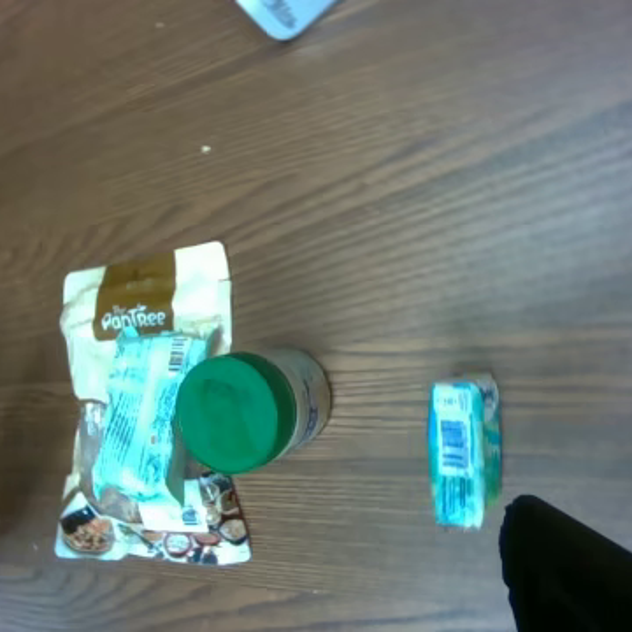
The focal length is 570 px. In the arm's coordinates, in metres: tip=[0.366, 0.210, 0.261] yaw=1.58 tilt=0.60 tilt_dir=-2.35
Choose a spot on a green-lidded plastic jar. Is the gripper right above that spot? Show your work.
Green-lidded plastic jar: pixel (253, 395)
Going straight down, the gripper lands at: (460, 366)
Error right in the image ~ -0.097 m
Error up in the image ~ -0.013 m
Image right, in the arm's axes = (cos(yaw), sin(yaw)) = (cos(1.58), sin(1.58)) = (-0.009, 1.000)
Image up, in the arm's axes = (-sin(yaw), cos(yaw)) = (-1.000, -0.009)
Move = error right * image right + error up * image up = -0.097 * (-0.009, 1.000) + (-0.013) * (-1.000, -0.009) = (0.014, -0.097) m
Goal = tip + move = (0.366, 0.210) + (0.014, -0.097) = (0.380, 0.113) m
Distance to move = sqrt(0.014**2 + (-0.097)**2) = 0.098 m
Lined up (within 0.02 m)? 0.098 >= 0.02, so no
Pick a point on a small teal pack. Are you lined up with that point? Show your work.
Small teal pack: pixel (464, 423)
Going straight down, the gripper lands at: (460, 366)
Error right in the image ~ 0.008 m
Error up in the image ~ -0.024 m
Image right, in the arm's axes = (cos(yaw), sin(yaw)) = (cos(1.58), sin(1.58)) = (-0.009, 1.000)
Image up, in the arm's axes = (-sin(yaw), cos(yaw)) = (-1.000, -0.009)
Move = error right * image right + error up * image up = 0.008 * (-0.009, 1.000) + (-0.024) * (-1.000, -0.009) = (0.024, 0.008) m
Goal = tip + move = (0.366, 0.210) + (0.024, 0.008) = (0.390, 0.218) m
Distance to move = sqrt(0.024**2 + 0.008**2) = 0.025 m
Lined up (within 0.02 m)? 0.025 >= 0.02, so no
